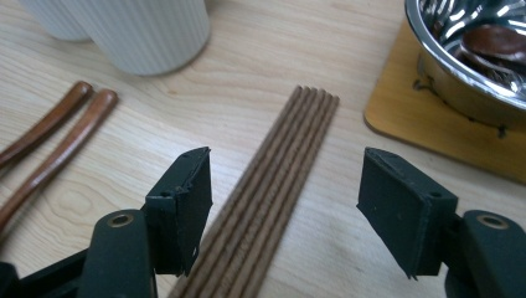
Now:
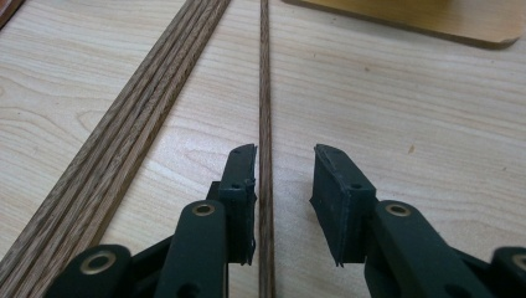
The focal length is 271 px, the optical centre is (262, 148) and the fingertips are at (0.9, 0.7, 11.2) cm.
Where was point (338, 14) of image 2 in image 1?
[433, 153]
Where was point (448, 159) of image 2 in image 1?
out of view
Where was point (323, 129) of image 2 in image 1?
out of view
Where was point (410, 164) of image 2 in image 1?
out of view
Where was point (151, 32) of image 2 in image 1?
[240, 153]
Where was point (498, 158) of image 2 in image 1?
out of view
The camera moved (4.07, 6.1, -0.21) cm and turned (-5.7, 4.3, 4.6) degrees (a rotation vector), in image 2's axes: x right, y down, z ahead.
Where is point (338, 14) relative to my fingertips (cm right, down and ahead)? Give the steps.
Same point in image 1: (433, 153)
Lens distortion: small
Without the rotation = (433, 153) rotated by (5.7, -4.3, -4.6) degrees = (405, 114)
Parallax in y = 114 - 14 = 100 px
Pixels from centre = 114 - 148 = -34 px
Depth = (focal length * move down - pixels from centre * move ahead) / parallax = (271 * 6.1 - (-34) * (-0.21)) / 100 = (1653.1 - 7.14) / 100 = 1645.96 / 100 = 16.5 cm
Right of the camera = (x - centre x) * depth / focal length = (338 - 262) * 16.5 / 271 = 4.6 cm
Down from the camera = (y - centre y) * depth / focal length = (14 - 148) * 16.5 / 271 = -8.2 cm
Offset = (right, down, depth) - fingertips = (4.6, -8.2, 16.5) - (0.9, 0.7, 11.2) = (3.7, -8.9, 5.3) cm
If I closed now, would that point be between the fingertips? no
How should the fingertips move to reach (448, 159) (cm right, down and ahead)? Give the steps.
Same point in image 1: out of view, so can't triangulate
Depth by eye ~ 12.3 cm
Right of the camera ~ 8.6 cm
Down from the camera ~ 0.5 cm
Offset = (right, down, depth) - fingertips = (8.6, 0.5, 12.3) - (0.9, 0.7, 11.2) = (7.7, -0.2, 1.1) cm
If I closed now, would that point be between the fingertips? no
